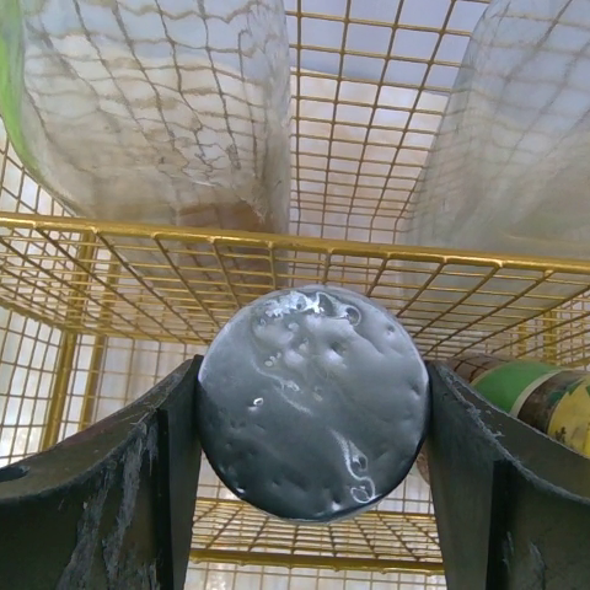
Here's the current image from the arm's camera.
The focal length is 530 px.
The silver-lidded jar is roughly 5.3 cm across.
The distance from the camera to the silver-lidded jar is 12.0 cm.
